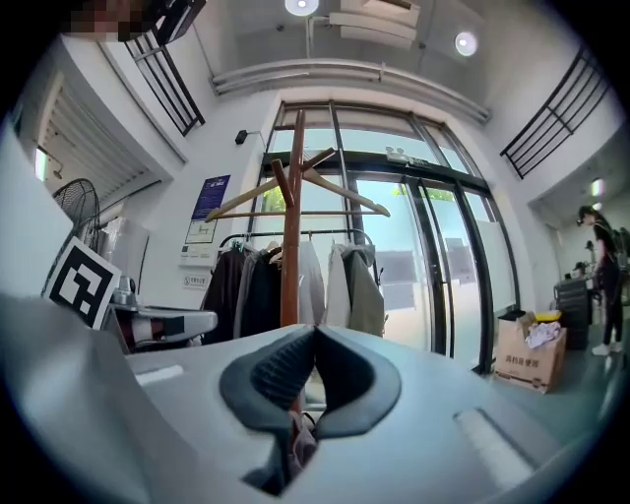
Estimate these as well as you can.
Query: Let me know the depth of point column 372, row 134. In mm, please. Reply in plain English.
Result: Point column 372, row 134 appears at a camera distance of 1801 millimetres.
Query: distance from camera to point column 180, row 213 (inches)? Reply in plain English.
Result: The depth of point column 180, row 213 is 42 inches.
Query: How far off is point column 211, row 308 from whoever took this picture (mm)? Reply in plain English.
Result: Relative to the camera, point column 211, row 308 sits at a depth of 571 millimetres.
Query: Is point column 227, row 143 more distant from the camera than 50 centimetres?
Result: Yes
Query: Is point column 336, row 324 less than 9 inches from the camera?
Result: No
